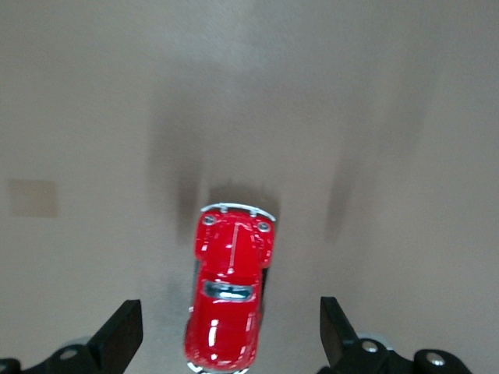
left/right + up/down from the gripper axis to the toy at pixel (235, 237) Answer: Right by 0.1 cm; up by 3.6 cm.
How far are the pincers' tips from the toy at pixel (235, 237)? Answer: Roughly 3.6 cm.
